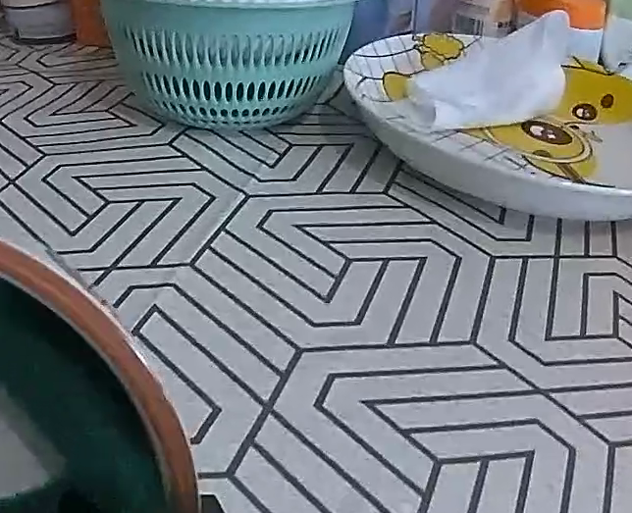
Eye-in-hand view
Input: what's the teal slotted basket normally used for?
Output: It's normally used for draining or rinsing food like vegetables and fruit.
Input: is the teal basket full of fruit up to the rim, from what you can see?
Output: No, no fruit visible
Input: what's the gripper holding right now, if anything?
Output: Nothing visible, gripper not clearly in view
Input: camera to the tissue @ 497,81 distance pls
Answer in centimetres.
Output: 39.3
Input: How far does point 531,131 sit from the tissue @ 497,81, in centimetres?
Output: 3.3
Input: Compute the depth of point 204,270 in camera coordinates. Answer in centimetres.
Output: 28.3
